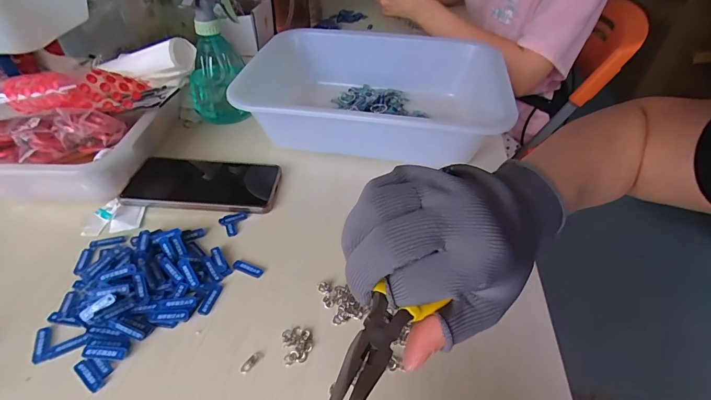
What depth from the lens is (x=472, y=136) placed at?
0.39 meters

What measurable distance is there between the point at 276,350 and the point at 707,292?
0.51m

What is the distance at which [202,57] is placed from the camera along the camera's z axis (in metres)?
0.48

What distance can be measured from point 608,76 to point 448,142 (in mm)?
564

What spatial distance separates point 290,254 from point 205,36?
12.46 inches

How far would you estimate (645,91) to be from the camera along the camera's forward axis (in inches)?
89.84

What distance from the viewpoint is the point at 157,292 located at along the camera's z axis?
0.32 m

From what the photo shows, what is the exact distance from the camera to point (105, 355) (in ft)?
0.91

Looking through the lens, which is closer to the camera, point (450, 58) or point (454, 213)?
point (454, 213)

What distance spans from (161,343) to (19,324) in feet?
0.40

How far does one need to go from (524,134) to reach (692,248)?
1.603 ft

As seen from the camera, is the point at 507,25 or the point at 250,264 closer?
the point at 250,264

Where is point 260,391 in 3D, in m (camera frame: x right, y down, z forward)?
(-0.068, 0.138, 0.267)

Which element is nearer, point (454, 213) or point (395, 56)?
point (454, 213)

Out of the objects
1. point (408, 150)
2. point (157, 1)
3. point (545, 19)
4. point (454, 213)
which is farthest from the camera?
point (545, 19)

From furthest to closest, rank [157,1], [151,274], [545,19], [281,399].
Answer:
[545,19]
[157,1]
[151,274]
[281,399]

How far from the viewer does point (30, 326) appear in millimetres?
299

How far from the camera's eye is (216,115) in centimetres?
52.4

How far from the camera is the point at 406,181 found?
0.19m

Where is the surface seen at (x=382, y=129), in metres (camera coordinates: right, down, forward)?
(0.030, -0.077, 0.402)

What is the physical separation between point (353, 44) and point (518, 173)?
43.8 cm

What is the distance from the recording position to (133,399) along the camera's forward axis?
0.26 meters

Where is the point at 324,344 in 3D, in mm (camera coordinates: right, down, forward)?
(-24, 114, 291)
